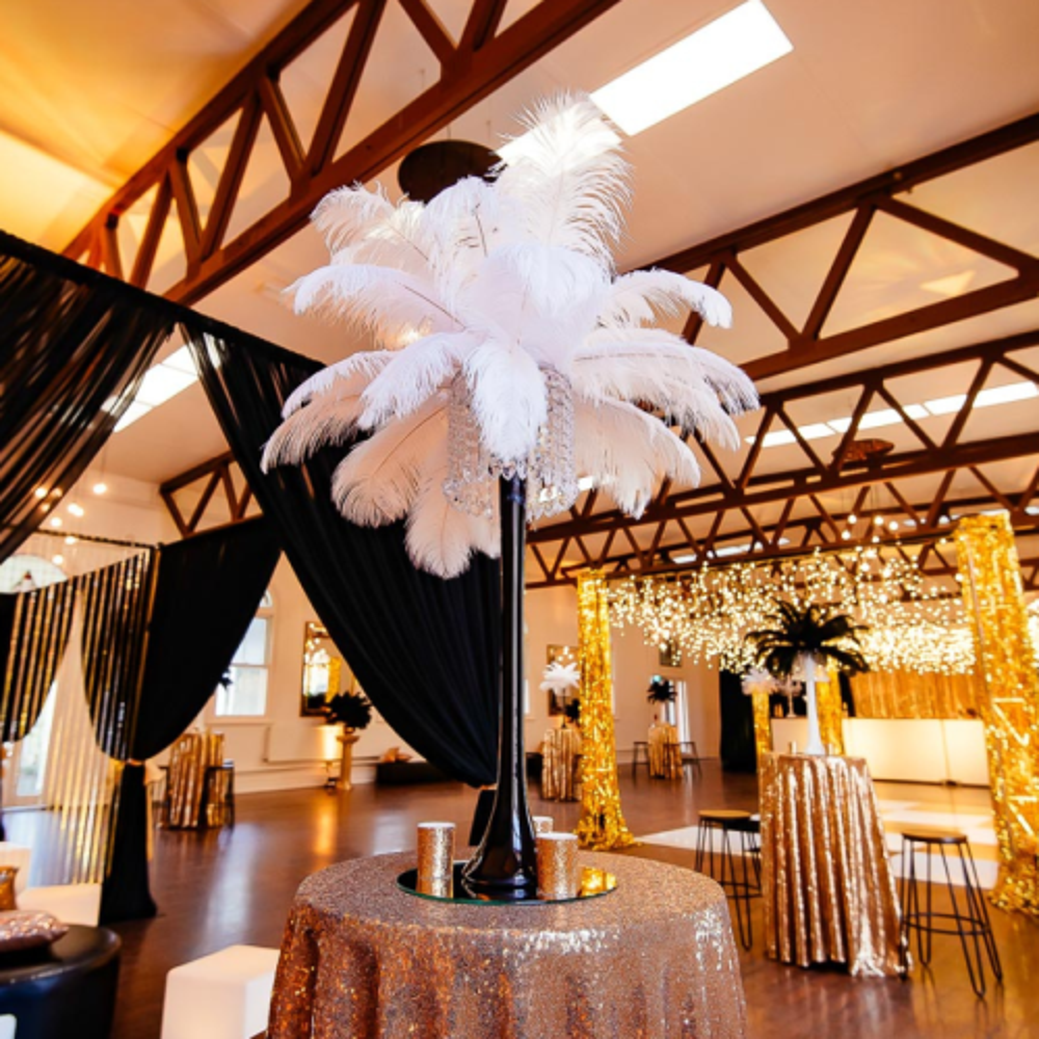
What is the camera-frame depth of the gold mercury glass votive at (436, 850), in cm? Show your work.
Opposite edges: (436, 821), (436, 879)
Real size across the view ≈ 13.0 cm
Apparent size = 879 - 821 = 58 px
Focal length ≈ 770 px
Distance from the camera = focal length · real size / apparent size = 770 · 13.0 / 58 = 172.6 cm
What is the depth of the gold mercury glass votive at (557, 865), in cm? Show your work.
Opposite edges: (556, 832), (558, 900)
Real size across the view ≈ 14.4 cm
Apparent size = √((558 - 556)² + (900 - 832)²) = 68 px
Distance from the camera = focal length · real size / apparent size = 770 · 14.4 / 68 = 163.1 cm
